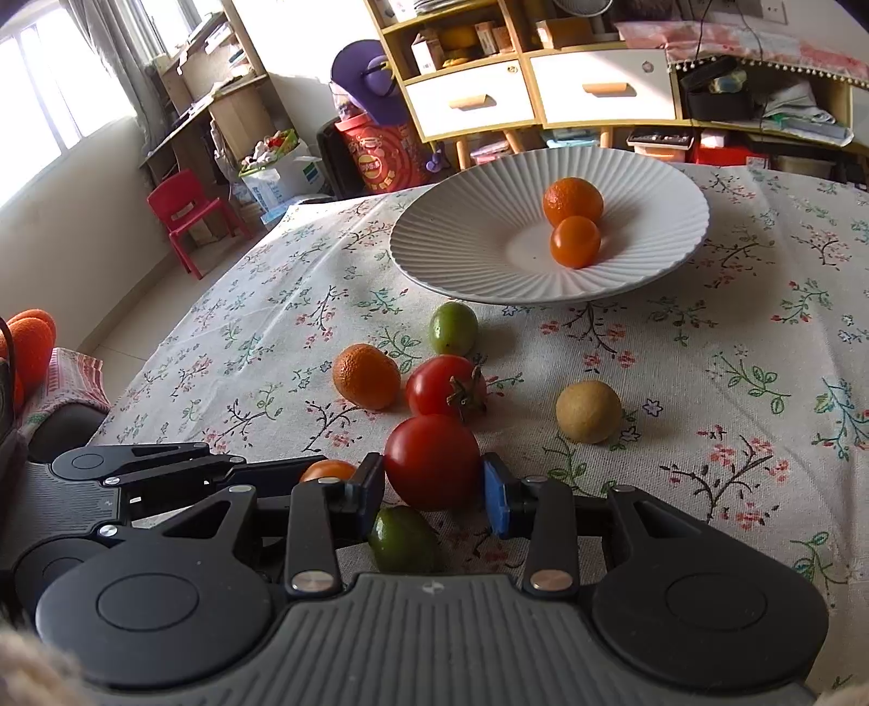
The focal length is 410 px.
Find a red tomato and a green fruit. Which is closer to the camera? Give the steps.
Red tomato: at (433, 464), depth ≈ 13.7 cm
Green fruit: at (451, 327), depth ≈ 20.5 cm
Comparison: 13.7 < 20.5
Closer to the camera: red tomato
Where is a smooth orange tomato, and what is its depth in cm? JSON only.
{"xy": [574, 244], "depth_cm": 21.4}
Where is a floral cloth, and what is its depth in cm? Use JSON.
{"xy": [737, 366], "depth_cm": 14.5}
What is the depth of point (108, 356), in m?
1.49
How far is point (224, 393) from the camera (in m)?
0.28
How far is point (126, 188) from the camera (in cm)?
165.3
